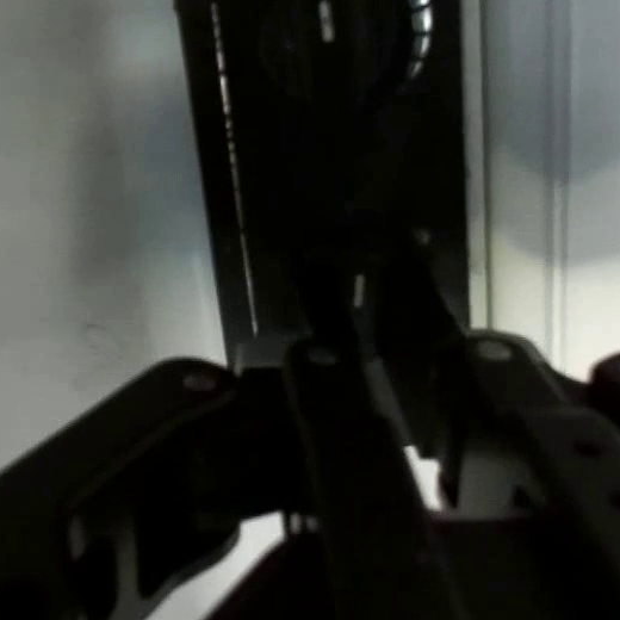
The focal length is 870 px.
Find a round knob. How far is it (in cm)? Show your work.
Pixel: (330, 31)
Endpoints: (260, 42), (398, 42)
Size in pixels = 398 - 260 = 138 px
Real size ≈ 2.4 cm
Distance from the camera = focal length * real size / size in pixels = 870 * 2.4 / 138 = 15.1 cm
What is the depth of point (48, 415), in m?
0.149
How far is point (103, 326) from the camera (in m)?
0.160
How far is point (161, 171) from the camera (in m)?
0.164
